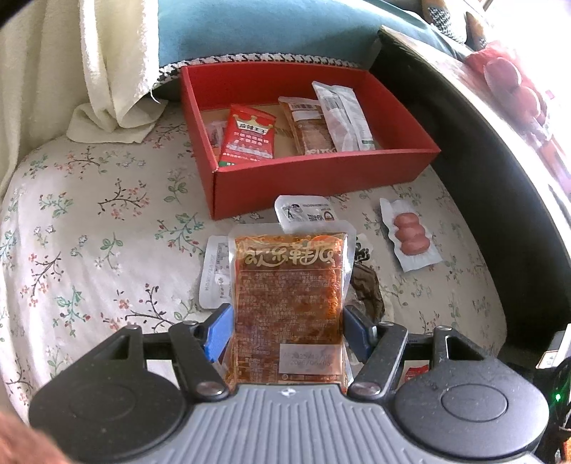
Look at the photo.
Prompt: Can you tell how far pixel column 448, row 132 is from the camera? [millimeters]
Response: 316 mm.

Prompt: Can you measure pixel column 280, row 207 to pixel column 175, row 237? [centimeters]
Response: 9.9 cm.

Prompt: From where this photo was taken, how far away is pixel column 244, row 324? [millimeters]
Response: 148 mm.

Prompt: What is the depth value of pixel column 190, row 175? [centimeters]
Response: 25.6 cm.

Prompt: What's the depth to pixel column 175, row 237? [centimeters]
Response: 22.4 cm.

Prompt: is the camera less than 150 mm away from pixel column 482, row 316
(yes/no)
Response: No.

